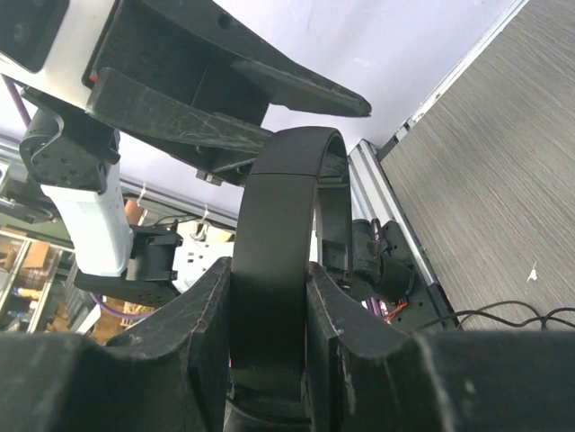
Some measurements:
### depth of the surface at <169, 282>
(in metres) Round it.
Around 0.48 m.

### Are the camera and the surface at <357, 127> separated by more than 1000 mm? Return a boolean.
False

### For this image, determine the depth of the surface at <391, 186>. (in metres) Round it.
I'd estimate 0.66 m.

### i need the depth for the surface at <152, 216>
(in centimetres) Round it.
I'd say 79 cm.

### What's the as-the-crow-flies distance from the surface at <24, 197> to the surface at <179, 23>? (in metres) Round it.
Straight line: 0.61 m.

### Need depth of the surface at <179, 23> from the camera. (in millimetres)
178 mm from the camera.

